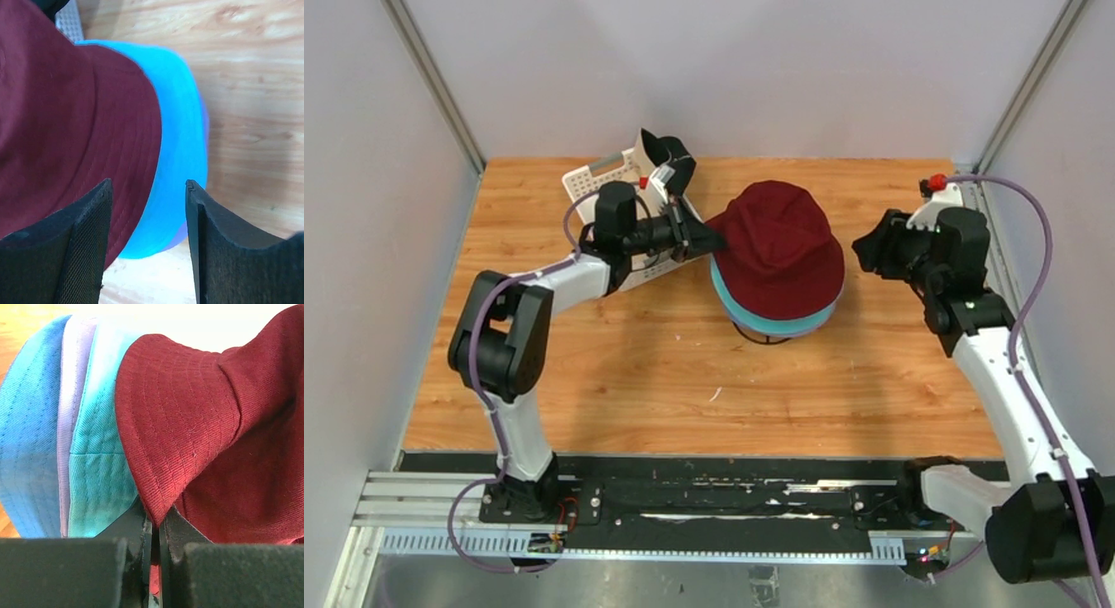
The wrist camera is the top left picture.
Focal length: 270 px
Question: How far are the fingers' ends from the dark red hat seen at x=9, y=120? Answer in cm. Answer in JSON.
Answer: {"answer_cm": 8.4}

